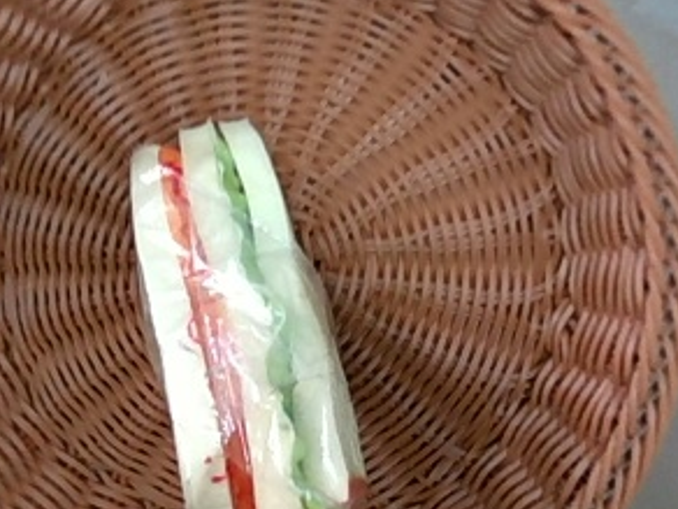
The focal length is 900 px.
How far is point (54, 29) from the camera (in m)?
0.34
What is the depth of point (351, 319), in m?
0.34
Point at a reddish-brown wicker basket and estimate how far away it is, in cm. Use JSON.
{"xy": [449, 96], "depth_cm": 33.3}
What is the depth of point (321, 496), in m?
0.24
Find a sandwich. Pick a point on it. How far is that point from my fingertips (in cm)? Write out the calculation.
Where the fingertips would meet: pixel (279, 497), depth ≈ 16.3 cm
Sandwich: pixel (249, 359), depth ≈ 26.2 cm
Forward = object depth - fingertip depth = 26.2 - 16.3 = 9.9 cm
Right of the fingertips ≈ -1.6 cm
Down from the fingertips ≈ -0.9 cm
Straight-line distance = √(forward² + right² + down²) = √(9.9² + (-1.6)² + (-0.9)²) = 10.1 cm
